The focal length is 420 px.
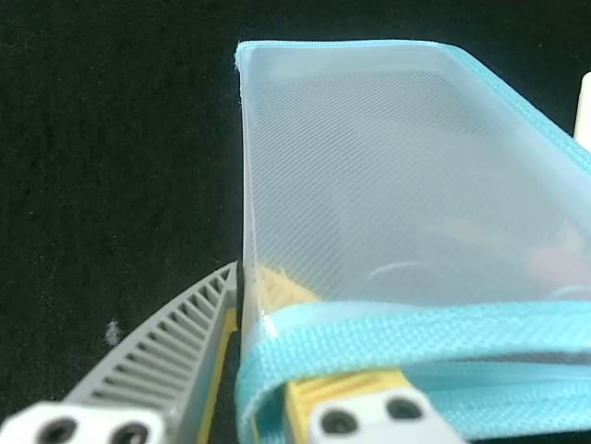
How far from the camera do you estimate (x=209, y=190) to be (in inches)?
9.44

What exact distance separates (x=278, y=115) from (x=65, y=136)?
4.91 inches

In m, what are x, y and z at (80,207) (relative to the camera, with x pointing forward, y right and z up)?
(0.236, -0.115, 0.005)

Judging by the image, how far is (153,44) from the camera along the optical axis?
0.256 m

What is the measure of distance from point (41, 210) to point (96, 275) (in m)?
0.049

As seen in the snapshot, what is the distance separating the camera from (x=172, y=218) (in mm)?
236

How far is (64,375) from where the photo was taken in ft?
0.719

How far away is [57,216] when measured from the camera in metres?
0.235

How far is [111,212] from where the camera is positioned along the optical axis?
0.775 ft

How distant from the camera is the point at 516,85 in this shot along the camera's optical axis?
0.258 metres

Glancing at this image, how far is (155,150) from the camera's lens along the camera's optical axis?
0.244 metres

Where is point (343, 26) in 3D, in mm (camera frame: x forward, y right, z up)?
(262, 36, 118)

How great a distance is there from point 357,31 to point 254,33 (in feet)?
0.210

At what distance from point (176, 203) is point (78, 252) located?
59 millimetres

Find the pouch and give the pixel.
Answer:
(388, 185)
